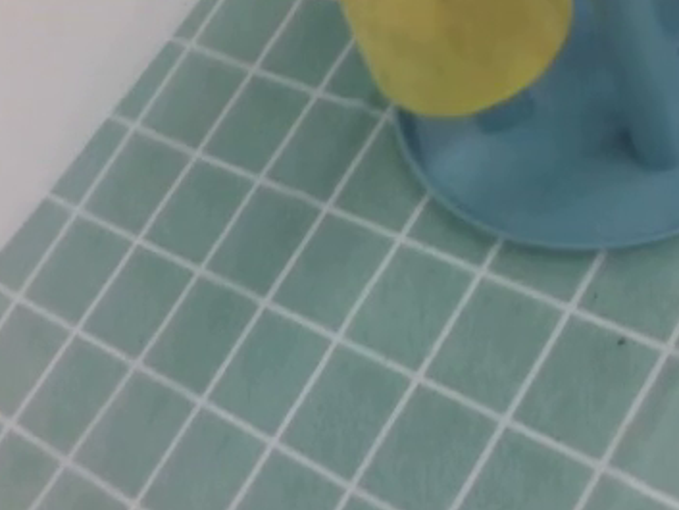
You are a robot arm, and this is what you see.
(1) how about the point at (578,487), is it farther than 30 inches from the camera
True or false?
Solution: false
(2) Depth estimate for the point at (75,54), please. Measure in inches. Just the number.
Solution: 21.1
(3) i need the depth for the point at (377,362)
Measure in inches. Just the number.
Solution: 16.8
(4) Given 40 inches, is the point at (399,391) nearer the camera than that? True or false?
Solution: true
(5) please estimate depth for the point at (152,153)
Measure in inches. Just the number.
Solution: 20.5
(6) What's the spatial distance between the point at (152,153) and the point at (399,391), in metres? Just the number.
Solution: 0.173
